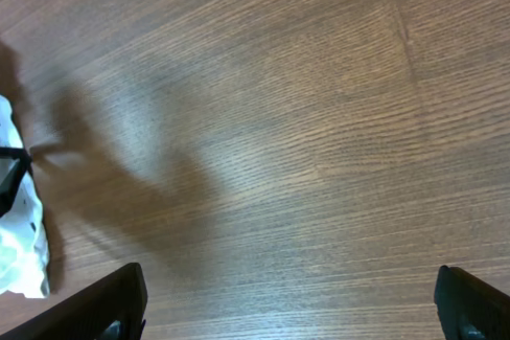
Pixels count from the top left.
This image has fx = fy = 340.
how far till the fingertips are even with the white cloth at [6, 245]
16.3 centimetres
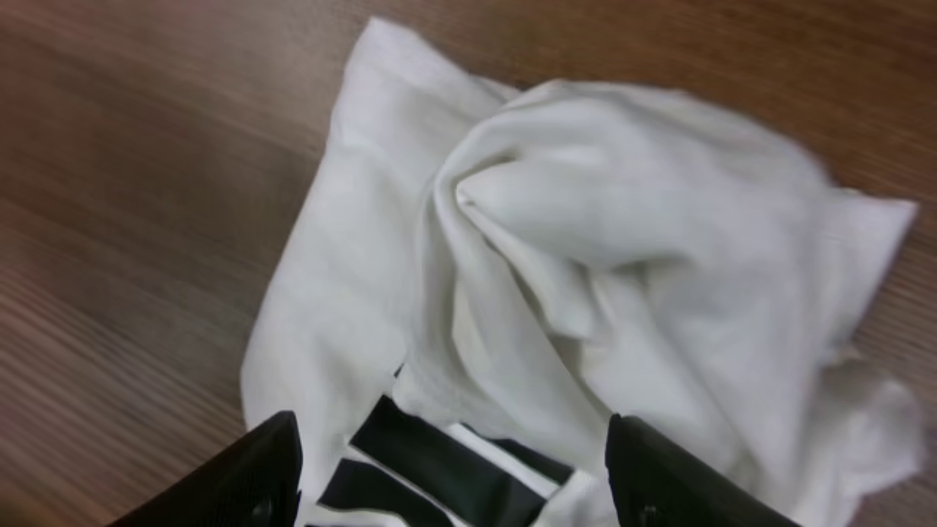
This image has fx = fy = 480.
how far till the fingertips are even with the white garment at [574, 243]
5.7 centimetres
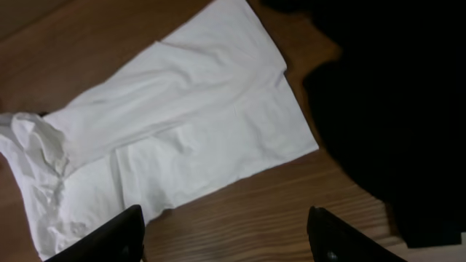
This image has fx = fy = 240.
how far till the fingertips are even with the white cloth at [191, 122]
34.6 centimetres
